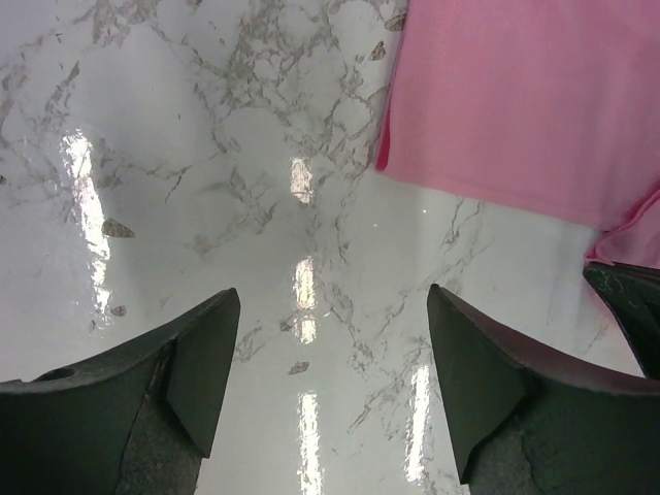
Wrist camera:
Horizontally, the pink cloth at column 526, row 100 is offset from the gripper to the right.
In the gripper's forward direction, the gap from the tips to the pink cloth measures 108 millimetres.
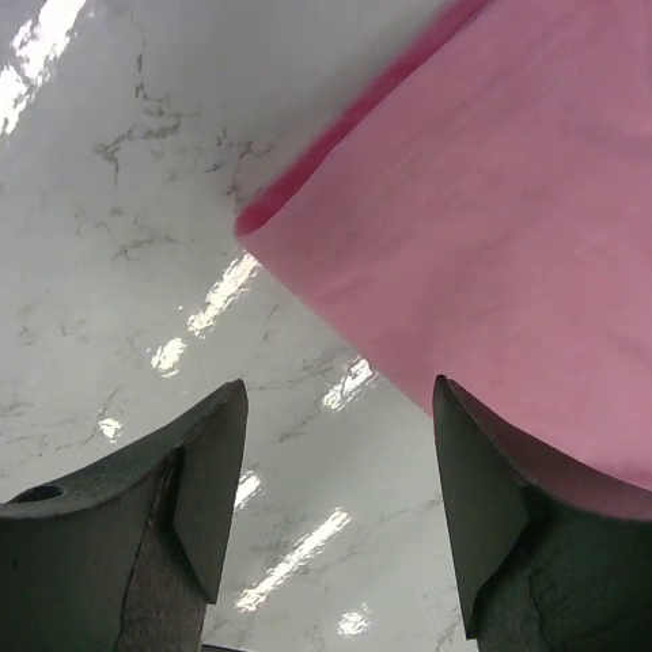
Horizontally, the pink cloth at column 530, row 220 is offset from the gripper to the right.
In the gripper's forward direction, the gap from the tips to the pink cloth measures 71 millimetres.
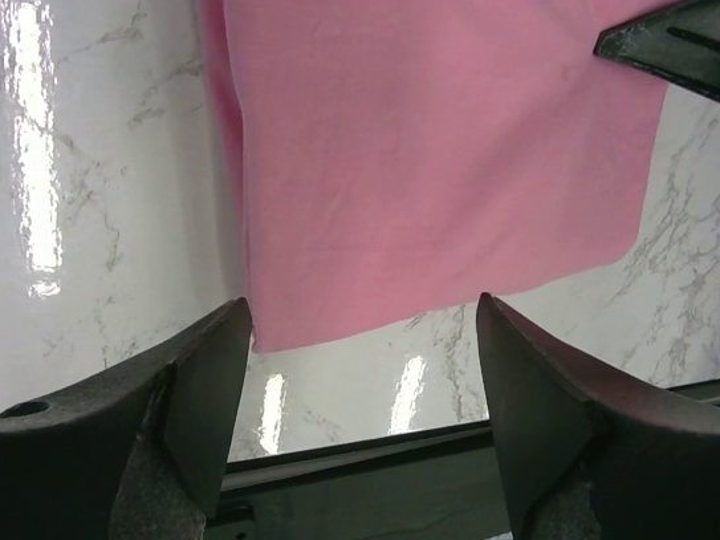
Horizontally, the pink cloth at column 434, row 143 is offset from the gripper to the right.
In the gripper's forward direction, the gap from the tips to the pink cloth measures 135 millimetres.
